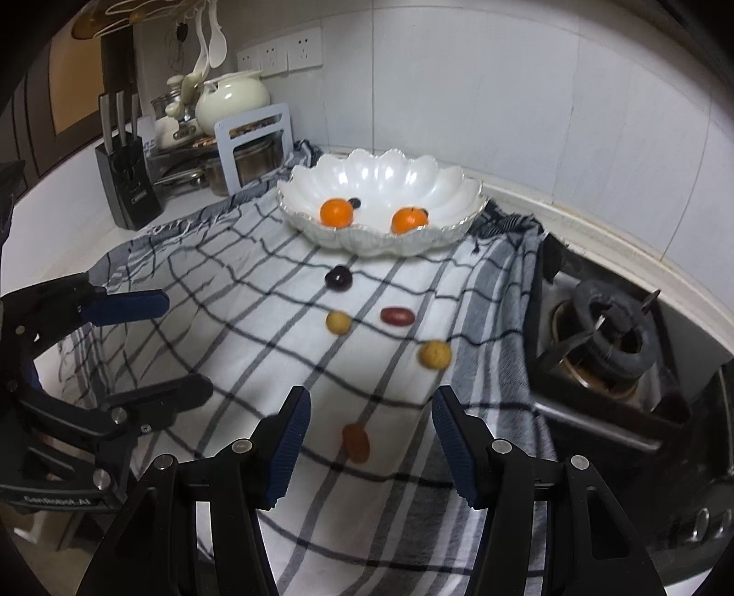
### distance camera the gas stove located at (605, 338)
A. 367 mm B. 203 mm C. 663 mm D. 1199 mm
B. 203 mm

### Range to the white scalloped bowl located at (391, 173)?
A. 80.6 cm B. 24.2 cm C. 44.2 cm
C. 44.2 cm

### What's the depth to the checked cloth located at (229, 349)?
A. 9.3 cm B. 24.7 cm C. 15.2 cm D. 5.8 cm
B. 24.7 cm

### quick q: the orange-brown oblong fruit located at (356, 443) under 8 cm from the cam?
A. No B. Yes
A. No

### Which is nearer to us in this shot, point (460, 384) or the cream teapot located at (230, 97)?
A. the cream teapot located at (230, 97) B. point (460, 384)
B. point (460, 384)

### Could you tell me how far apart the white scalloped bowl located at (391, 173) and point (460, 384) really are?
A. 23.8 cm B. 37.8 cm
B. 37.8 cm

